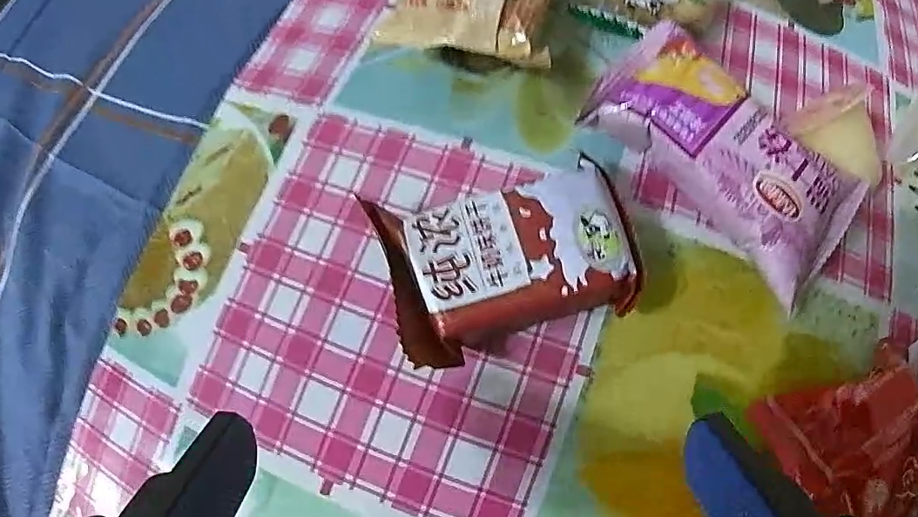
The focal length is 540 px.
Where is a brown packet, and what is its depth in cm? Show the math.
Pixel: (481, 268)
Edge pixels: (392, 287), (627, 217)
Apparent size = sqrt((627 - 392)^2 + (287 - 217)^2) = 245 px
True size ≈ 7.4 cm
Depth = focal length * true size / apparent size = 540 * 7.4 / 245 = 16.3 cm
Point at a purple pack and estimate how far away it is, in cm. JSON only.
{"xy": [781, 201], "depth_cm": 14.5}
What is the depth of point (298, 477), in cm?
15.9
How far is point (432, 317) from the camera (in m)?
0.151
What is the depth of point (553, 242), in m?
0.154
